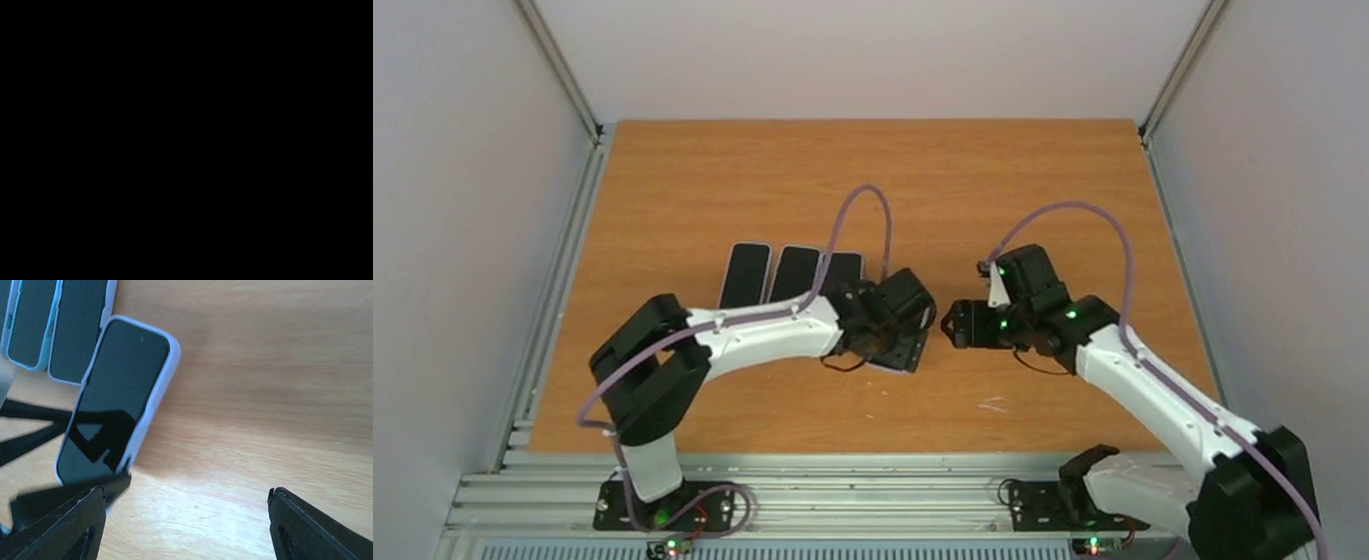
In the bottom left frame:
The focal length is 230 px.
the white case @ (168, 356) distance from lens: 152 millimeters.
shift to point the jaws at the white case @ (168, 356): Left: 12 millimeters and up: 43 millimeters.
